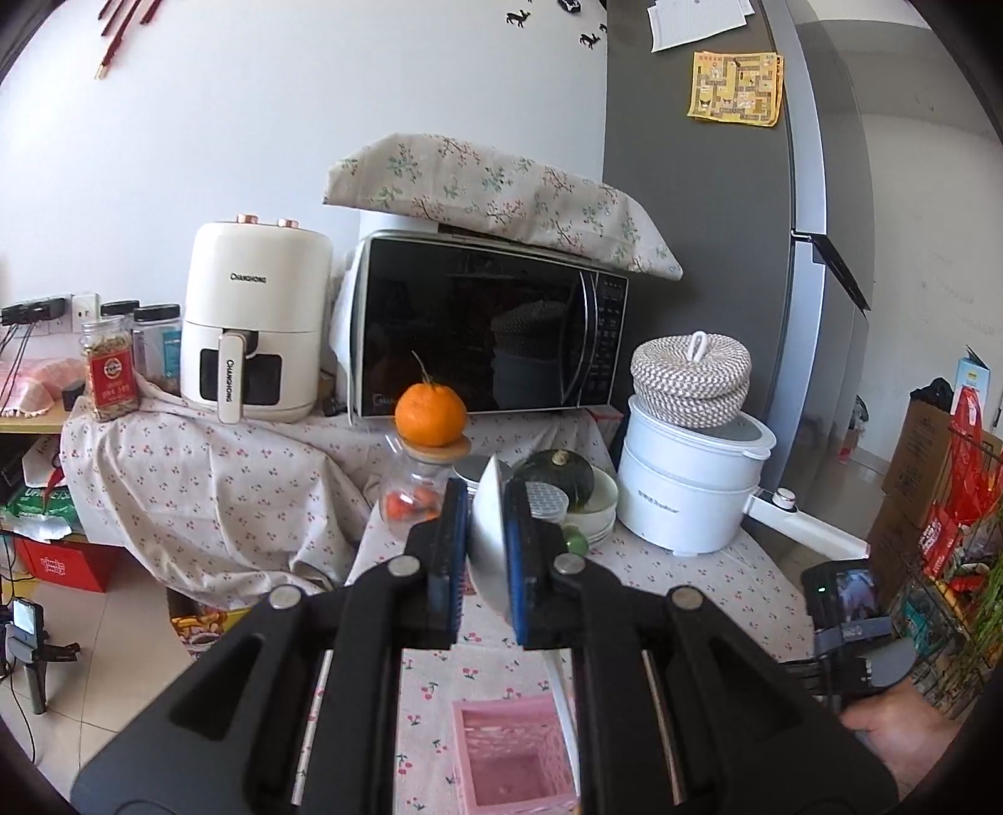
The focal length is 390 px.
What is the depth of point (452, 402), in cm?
42.7
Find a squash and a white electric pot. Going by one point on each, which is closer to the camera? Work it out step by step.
Squash: pixel (562, 468), depth ≈ 46.7 cm
White electric pot: pixel (687, 485), depth ≈ 42.3 cm
Comparison: 42.3 < 46.7
Answer: white electric pot
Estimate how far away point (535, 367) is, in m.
0.608
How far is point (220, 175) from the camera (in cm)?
55.2
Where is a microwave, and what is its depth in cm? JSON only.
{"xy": [517, 326], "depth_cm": 56.9}
